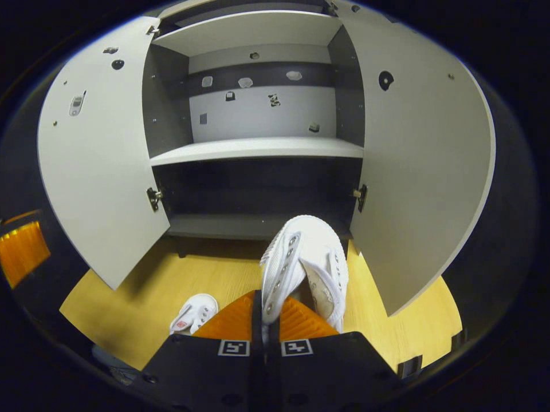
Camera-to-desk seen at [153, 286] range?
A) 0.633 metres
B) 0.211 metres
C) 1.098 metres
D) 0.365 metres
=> D
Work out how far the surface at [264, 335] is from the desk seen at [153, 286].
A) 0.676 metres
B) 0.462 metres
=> B
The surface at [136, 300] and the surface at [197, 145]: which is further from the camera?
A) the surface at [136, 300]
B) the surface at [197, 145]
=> B
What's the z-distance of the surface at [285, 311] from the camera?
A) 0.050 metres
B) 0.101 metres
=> B
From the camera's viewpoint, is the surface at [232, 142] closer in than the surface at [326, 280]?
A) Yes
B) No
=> B
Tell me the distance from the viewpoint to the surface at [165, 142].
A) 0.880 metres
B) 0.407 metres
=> B
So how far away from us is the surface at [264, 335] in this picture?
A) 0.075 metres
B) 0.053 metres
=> A
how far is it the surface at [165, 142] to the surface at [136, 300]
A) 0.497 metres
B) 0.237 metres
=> A
